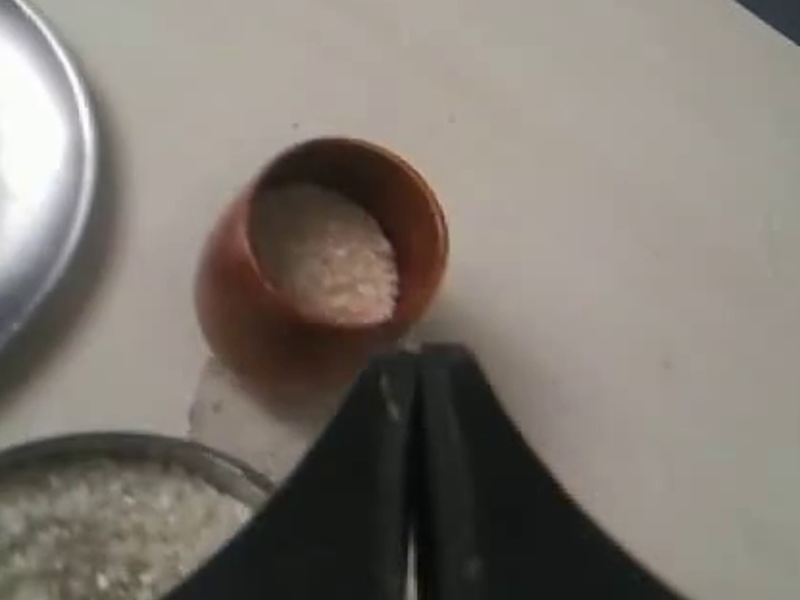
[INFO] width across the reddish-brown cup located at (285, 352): 0.086 meters.
